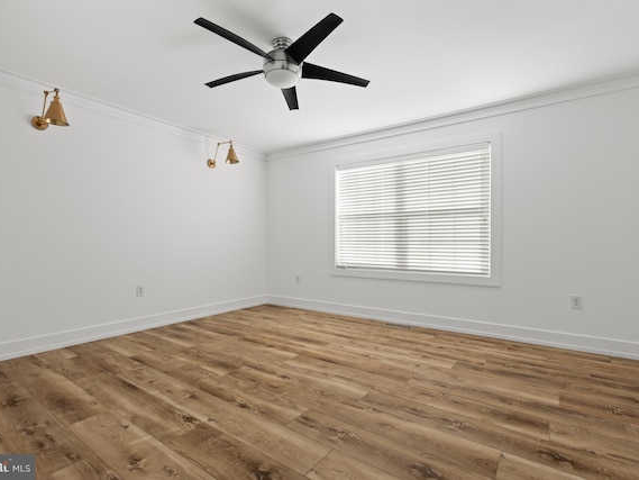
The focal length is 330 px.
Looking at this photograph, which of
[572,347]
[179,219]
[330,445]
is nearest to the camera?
[330,445]

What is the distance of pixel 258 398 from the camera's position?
210 cm

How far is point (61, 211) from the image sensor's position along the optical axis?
123 inches

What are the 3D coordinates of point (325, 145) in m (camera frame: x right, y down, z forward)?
(0.08, -1.35, 4.74)

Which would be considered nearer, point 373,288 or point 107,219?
point 107,219

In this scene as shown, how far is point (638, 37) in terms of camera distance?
2.33 m

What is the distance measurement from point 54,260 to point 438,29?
3.75 metres

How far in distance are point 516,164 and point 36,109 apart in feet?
15.0

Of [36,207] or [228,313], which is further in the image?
[228,313]

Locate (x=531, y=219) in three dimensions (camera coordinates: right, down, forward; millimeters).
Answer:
(2095, -199, 3286)

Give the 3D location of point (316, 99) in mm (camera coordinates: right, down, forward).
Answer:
(-34, -1402, 3307)

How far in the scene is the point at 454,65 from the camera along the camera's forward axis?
268cm

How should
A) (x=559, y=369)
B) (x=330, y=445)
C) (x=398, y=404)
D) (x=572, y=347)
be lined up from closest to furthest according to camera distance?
(x=330, y=445)
(x=398, y=404)
(x=559, y=369)
(x=572, y=347)

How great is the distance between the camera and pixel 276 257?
5.24 metres

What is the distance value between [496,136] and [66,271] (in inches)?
178

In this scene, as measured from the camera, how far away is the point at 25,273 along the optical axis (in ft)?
9.50

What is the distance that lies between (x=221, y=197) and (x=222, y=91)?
1.80 meters

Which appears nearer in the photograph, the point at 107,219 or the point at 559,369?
the point at 559,369

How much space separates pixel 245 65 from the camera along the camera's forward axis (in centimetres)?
269

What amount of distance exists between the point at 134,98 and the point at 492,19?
3168 mm

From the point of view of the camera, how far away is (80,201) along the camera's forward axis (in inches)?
129

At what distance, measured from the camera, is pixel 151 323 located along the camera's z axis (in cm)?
381

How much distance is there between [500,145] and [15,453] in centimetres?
431
